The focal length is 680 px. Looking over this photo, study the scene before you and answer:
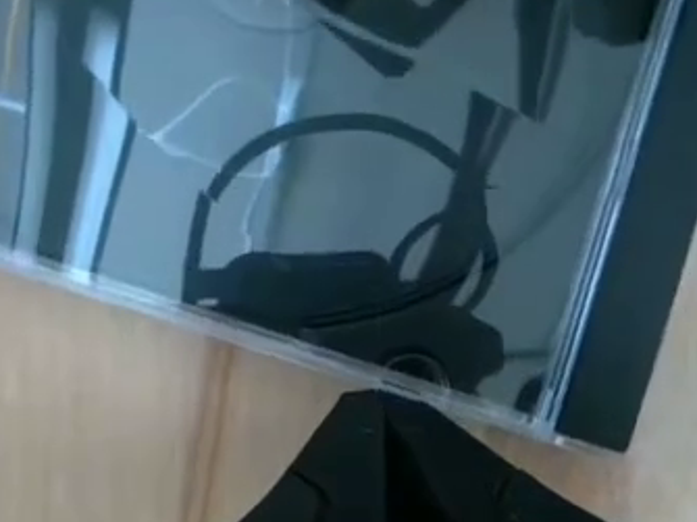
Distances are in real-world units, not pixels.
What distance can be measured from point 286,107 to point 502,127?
3.9 cm

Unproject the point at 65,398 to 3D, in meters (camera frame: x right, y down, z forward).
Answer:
(-0.049, 0.023, 0.111)

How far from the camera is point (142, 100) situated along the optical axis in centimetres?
11.8

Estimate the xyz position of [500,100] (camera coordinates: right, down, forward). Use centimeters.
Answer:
(2.7, -2.9, 12.5)

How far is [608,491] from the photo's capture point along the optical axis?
0.119 m

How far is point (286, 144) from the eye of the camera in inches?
4.74

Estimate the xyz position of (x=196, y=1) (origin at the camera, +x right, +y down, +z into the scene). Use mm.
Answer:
(-28, -47, 121)

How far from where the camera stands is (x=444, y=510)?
2.70 inches

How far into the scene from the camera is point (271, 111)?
0.396 feet

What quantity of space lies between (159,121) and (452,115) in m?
0.052

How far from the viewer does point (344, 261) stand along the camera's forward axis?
4.68 inches

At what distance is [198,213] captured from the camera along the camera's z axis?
117mm

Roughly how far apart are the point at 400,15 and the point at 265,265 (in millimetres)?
52

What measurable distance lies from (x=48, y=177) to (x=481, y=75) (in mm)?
79

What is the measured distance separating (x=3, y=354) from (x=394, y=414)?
0.223 ft

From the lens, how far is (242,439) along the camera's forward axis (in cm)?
11.3

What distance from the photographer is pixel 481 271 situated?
121mm

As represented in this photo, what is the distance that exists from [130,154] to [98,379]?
39mm
